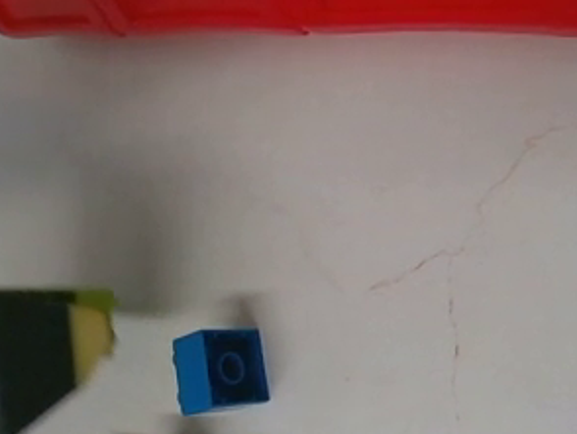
(1) What distance separates the surface at (560, 110) from the camera?
[A] 24.6 centimetres
[B] 43.2 centimetres
Solution: [A]
(2) Guess how far the surface at (132, 59) is from the lens.
[A] 17.0 centimetres
[B] 42.3 centimetres
[C] 26.8 centimetres
[D] 66.6 centimetres
Solution: [B]
(3) Which one is deeper in the image, the surface at (216, 169) or the surface at (303, 24)?
[A] the surface at (303, 24)
[B] the surface at (216, 169)
Solution: [B]
(4) How far away from the viewer does the surface at (214, 313) sit?
[A] 35.5 centimetres
[B] 69.4 centimetres
Solution: [A]
(5) How far does the surface at (371, 358) lie from the point of view of this shot?
[A] 42.3 centimetres
[B] 29.0 centimetres
Solution: [B]
